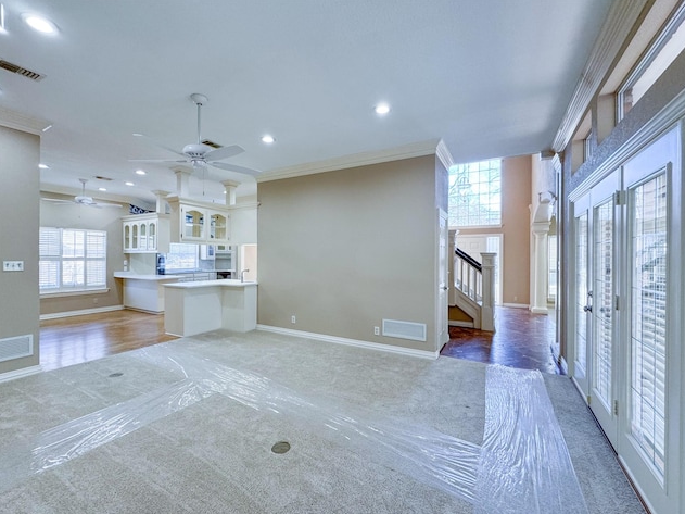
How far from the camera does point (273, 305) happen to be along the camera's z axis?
5406 mm

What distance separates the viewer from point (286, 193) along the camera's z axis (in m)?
5.28

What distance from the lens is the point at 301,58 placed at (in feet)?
7.70

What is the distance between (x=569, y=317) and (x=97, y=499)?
13.9ft

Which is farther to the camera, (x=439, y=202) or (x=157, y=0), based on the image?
(x=439, y=202)

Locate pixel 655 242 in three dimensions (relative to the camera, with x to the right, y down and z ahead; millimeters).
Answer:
(1677, -76, 1634)

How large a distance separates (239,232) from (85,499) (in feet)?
16.5

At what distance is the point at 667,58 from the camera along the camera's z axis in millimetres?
1775

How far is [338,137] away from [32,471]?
3.97 meters

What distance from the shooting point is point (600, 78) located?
234cm

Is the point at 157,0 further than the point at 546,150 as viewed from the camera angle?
No

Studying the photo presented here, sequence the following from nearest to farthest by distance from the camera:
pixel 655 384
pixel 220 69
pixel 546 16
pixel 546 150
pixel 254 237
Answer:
pixel 655 384 → pixel 546 16 → pixel 220 69 → pixel 546 150 → pixel 254 237

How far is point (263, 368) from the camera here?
3.58 m

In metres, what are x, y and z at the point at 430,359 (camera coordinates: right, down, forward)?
(1.16, 1.35, 4.01)

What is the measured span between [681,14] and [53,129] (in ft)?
18.6

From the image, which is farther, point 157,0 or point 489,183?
point 489,183

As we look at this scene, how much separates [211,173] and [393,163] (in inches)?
131

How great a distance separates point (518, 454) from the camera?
2.05 meters

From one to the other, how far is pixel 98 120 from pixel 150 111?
764 millimetres

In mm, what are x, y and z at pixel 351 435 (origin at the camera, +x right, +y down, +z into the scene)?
(66, 1331, 2264)

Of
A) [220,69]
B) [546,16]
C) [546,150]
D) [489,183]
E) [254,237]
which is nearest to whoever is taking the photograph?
[546,16]

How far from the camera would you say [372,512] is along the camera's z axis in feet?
5.21

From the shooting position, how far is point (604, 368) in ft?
7.76
